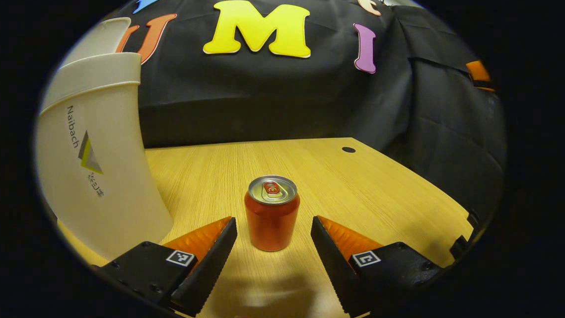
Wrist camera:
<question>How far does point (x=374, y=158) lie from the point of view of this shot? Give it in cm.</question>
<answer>Point (x=374, y=158) sits 49.4 centimetres from the camera.</answer>
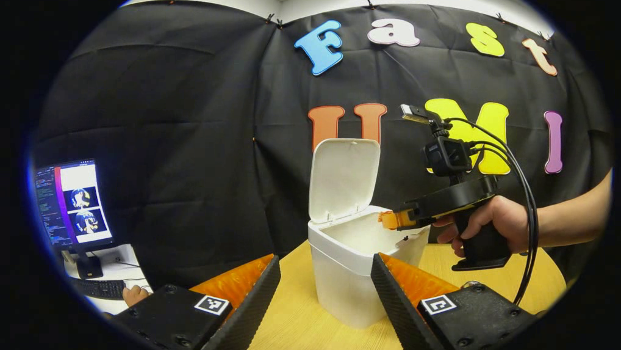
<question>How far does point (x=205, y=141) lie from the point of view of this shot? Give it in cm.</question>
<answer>Point (x=205, y=141) sits 69.9 centimetres from the camera.</answer>
